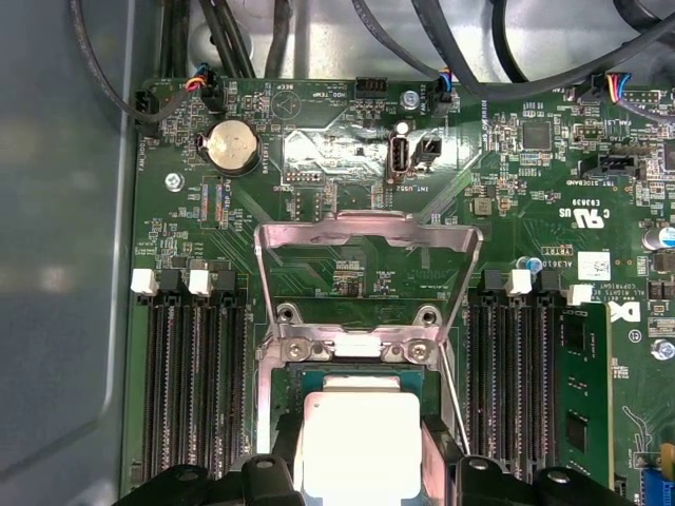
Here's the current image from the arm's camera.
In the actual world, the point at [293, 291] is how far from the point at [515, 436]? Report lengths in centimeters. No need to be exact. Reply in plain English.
The straight-line distance between the point at [293, 291] and the point at [515, 436] is 10 cm.
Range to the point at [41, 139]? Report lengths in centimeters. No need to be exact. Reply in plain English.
In this image, the depth of the point at [41, 139] is roughly 12 cm.
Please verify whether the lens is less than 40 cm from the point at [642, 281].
yes
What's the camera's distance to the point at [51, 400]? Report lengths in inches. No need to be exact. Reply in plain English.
Along the camera's viewing axis, the point at [51, 400] is 5 in out.
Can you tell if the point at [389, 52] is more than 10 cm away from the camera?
yes
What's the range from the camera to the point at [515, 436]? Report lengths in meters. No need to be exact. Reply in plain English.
The camera is separated from the point at [515, 436] by 0.16 m.
